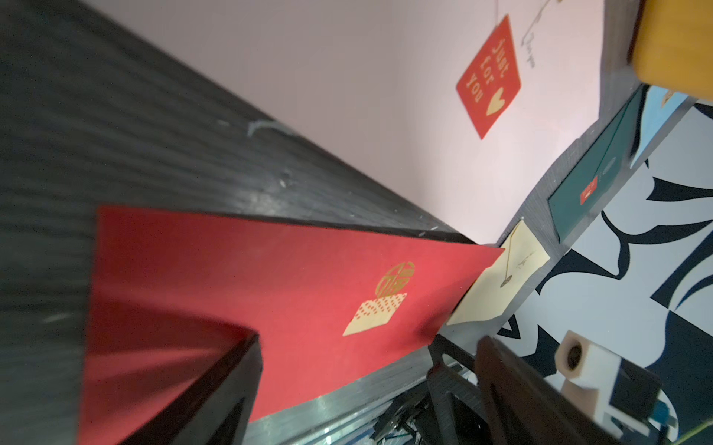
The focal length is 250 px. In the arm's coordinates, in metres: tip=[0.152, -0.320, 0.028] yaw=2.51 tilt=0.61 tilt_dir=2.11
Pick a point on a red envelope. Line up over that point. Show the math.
Red envelope: pixel (209, 274)
Where the gripper would land: (334, 308)
Error right in the image ~ -0.035 m
Error up in the image ~ 0.044 m
Image right, in the arm's axes = (cos(yaw), sin(yaw)) = (cos(2.51), sin(2.51)) = (-0.807, 0.590)
Image up, in the arm's axes = (-sin(yaw), cos(yaw)) = (-0.590, -0.807)
Move = error right * image right + error up * image up = -0.035 * (-0.807, 0.590) + 0.044 * (-0.590, -0.807) = (0.002, -0.056) m
Target = tip + move = (0.152, -0.320) + (0.002, -0.056) = (0.154, -0.376) m
Length of the move = sqrt(0.002**2 + (-0.056)**2) = 0.056 m
Lined up before moving (within 0.02 m)? 0.056 >= 0.02, so no
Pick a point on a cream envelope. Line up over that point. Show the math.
Cream envelope: pixel (352, 70)
Where the gripper would land: (334, 308)
Error right in the image ~ 0.014 m
Error up in the image ~ 0.086 m
Image right, in the arm's axes = (cos(yaw), sin(yaw)) = (cos(2.51), sin(2.51)) = (-0.807, 0.590)
Image up, in the arm's axes = (-sin(yaw), cos(yaw)) = (-0.590, -0.807)
Move = error right * image right + error up * image up = 0.014 * (-0.807, 0.590) + 0.086 * (-0.590, -0.807) = (-0.062, -0.061) m
Target = tip + move = (0.152, -0.320) + (-0.062, -0.061) = (0.090, -0.381) m
Length of the move = sqrt((-0.062)**2 + (-0.061)**2) = 0.087 m
Lined up before moving (within 0.02 m)? 0.087 >= 0.02, so no
